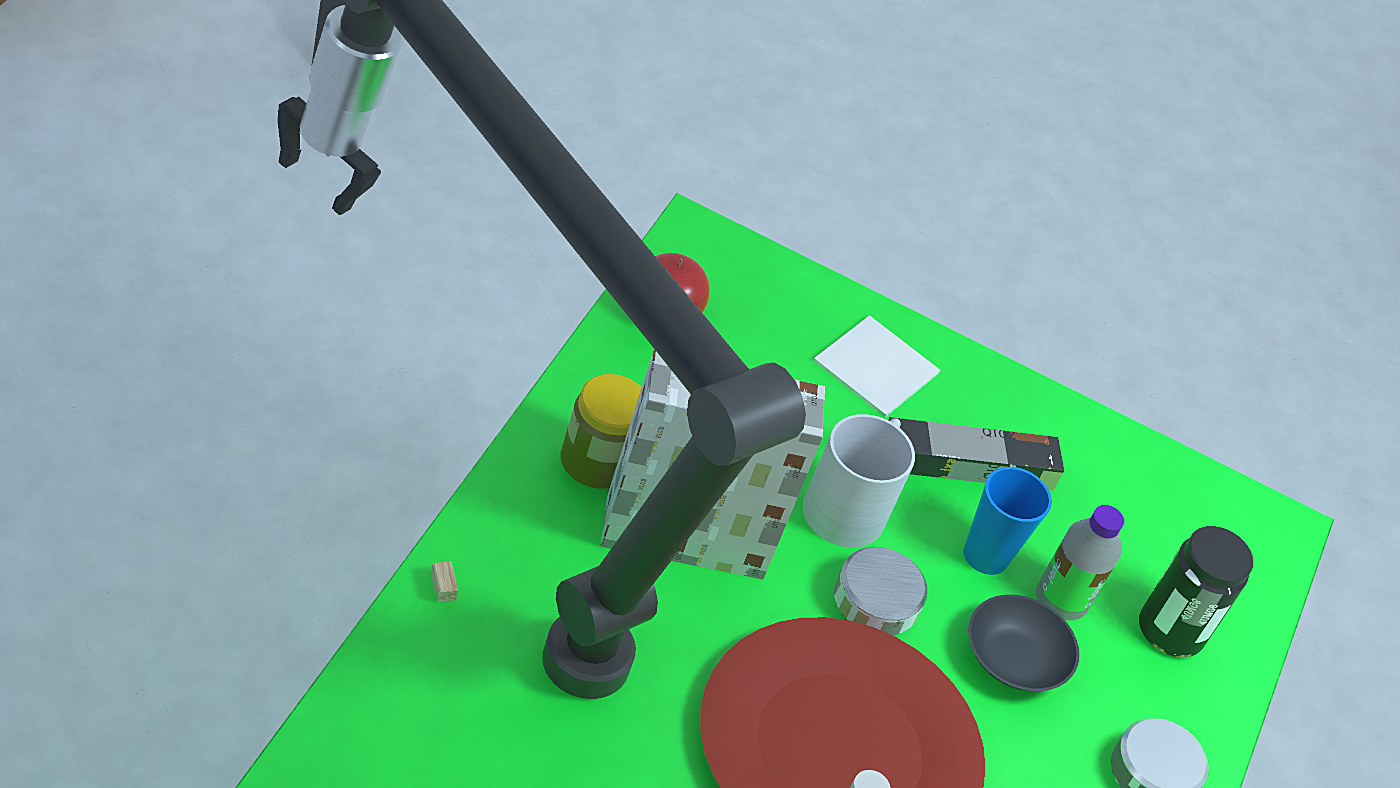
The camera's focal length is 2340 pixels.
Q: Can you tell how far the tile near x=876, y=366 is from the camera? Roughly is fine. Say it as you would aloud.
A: Two hundred forty-four centimetres
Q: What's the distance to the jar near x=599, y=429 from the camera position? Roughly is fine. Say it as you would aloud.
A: Two hundred nineteen centimetres
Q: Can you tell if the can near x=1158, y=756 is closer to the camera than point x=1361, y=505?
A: Yes
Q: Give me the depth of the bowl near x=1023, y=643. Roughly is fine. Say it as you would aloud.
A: Two hundred twenty-four centimetres
